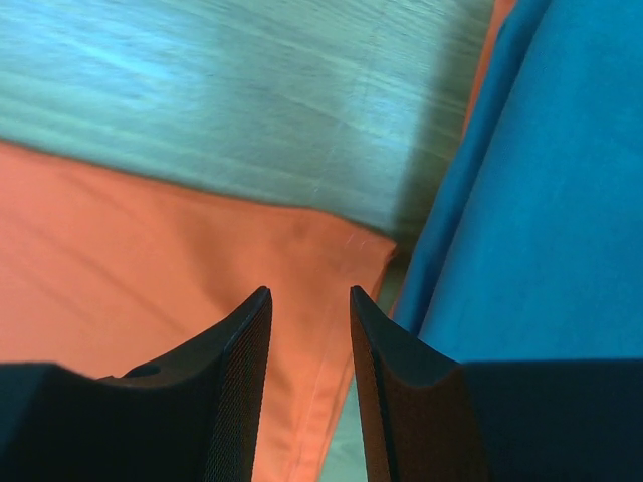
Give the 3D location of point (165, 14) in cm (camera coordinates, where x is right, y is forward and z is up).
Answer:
(-5.9, 14.6, 8.5)

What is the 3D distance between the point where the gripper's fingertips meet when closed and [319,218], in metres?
0.042

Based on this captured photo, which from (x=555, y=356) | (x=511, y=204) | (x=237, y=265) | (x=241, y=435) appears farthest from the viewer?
(x=237, y=265)

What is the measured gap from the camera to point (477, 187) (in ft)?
0.429

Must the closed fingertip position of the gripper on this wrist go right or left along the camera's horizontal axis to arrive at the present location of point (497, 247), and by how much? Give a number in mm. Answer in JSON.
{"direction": "right", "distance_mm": 66}

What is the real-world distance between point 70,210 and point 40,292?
0.153 ft

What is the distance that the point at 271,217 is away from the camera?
177 millimetres

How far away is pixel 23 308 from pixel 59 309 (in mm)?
17

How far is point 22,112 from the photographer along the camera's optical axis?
0.157 metres

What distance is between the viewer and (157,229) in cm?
17.7

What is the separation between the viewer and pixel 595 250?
143 mm

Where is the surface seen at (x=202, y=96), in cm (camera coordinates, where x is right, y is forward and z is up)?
(-4.8, 15.7, 5.9)

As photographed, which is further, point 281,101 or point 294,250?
point 294,250

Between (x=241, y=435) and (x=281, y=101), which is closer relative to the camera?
(x=241, y=435)

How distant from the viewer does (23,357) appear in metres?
0.199

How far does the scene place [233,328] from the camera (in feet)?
0.338

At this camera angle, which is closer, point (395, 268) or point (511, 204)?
point (511, 204)

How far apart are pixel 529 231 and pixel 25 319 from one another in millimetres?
227

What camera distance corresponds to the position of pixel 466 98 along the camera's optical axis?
162 millimetres

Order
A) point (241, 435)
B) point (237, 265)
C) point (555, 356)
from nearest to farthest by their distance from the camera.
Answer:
1. point (241, 435)
2. point (555, 356)
3. point (237, 265)

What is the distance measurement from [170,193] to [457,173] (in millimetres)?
118

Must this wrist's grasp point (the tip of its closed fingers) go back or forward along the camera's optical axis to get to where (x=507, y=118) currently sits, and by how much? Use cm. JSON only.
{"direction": "back", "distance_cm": 2.8}

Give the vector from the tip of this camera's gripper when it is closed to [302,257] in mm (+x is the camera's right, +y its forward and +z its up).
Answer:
(-4, 36, 13)

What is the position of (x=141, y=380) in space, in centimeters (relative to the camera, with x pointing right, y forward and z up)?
(-3.1, 6.7, -2.3)

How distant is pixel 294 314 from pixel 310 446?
89mm

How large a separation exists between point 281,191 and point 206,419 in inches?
4.63

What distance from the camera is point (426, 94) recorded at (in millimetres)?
160
